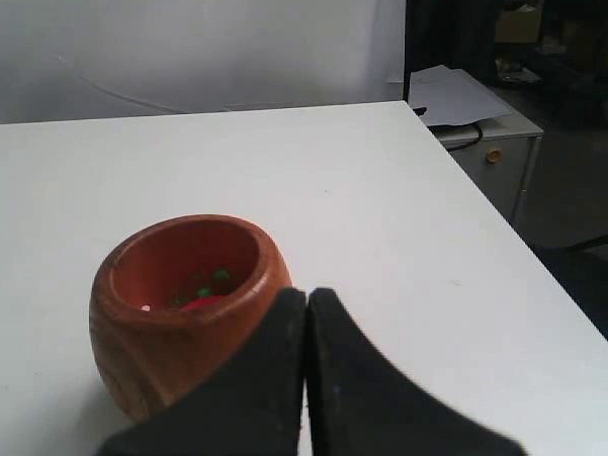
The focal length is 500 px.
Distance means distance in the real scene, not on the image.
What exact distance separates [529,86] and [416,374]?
2735 mm

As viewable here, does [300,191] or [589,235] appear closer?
[300,191]

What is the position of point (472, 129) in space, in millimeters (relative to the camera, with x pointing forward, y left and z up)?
(993, -336, 195)

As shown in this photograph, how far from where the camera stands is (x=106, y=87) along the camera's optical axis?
73.8 centimetres

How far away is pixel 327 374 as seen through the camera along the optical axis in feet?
0.259

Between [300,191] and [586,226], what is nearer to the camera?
[300,191]

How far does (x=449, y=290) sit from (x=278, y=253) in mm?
183

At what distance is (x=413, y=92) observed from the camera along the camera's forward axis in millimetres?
1127

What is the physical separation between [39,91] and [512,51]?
104.81 inches

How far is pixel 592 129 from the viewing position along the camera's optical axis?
2471 millimetres

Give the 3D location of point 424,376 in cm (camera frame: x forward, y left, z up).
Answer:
(32.6, -7.7, -9.5)

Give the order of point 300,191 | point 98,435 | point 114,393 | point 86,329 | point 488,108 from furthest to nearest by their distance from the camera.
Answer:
point 488,108 → point 300,191 → point 86,329 → point 98,435 → point 114,393

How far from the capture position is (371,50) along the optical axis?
2.526 ft

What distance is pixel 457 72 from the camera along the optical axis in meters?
1.254

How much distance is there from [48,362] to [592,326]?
37.6 cm

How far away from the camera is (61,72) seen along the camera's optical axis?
71.4cm

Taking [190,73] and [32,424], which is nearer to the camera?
[32,424]

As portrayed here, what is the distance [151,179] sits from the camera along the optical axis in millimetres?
541

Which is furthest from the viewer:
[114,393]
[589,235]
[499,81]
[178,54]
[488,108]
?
[499,81]

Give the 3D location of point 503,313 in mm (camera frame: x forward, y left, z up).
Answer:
(373, -146, -63)

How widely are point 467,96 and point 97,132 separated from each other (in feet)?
2.638

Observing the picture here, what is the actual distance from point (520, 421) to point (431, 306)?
100 millimetres

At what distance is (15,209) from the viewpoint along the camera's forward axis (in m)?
0.490
